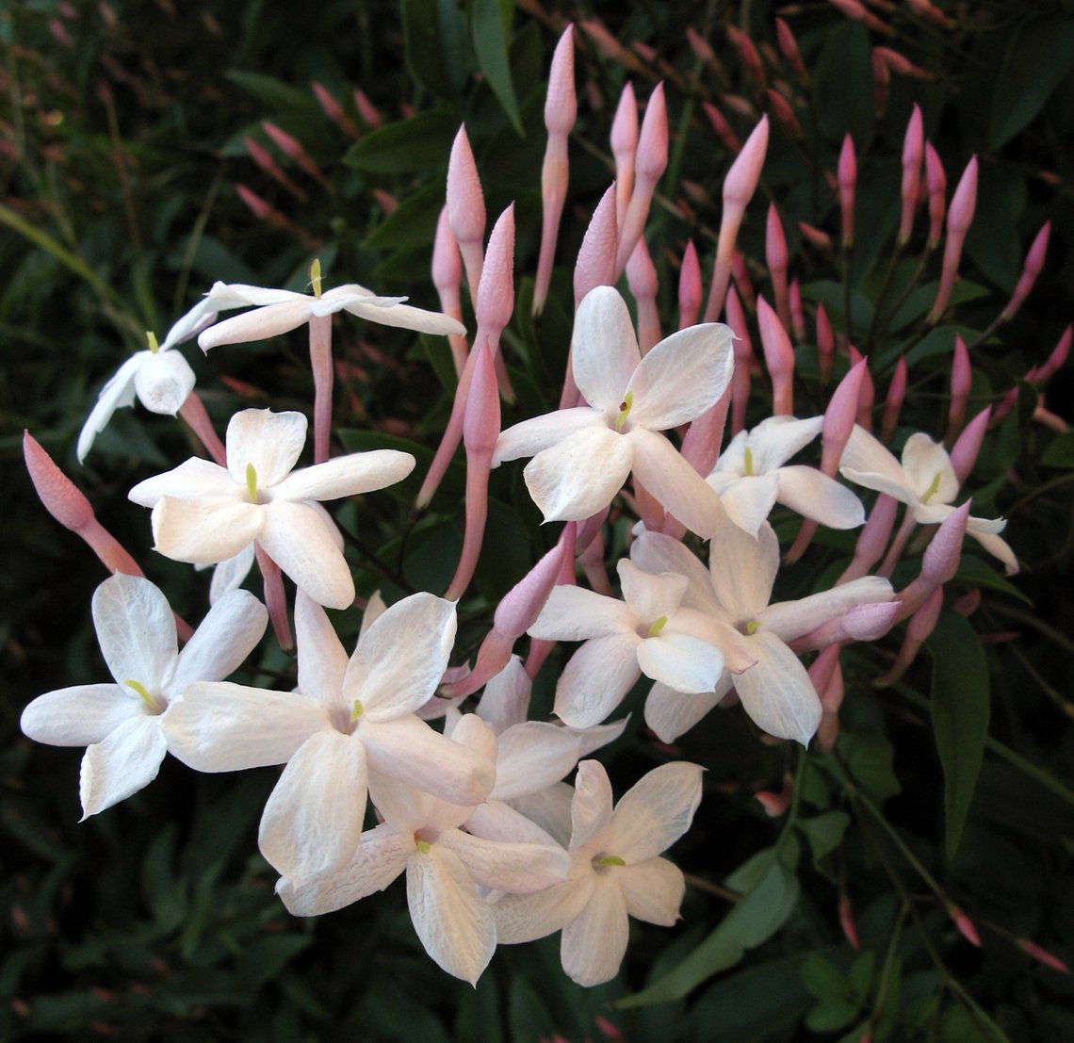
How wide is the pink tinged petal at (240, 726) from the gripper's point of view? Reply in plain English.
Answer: It measures about 0.2 inches.
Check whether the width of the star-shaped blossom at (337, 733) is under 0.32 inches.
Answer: no
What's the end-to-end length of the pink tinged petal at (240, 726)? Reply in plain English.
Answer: Looks like 0.4 inches.
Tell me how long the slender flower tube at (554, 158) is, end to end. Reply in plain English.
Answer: 1.0 inches.
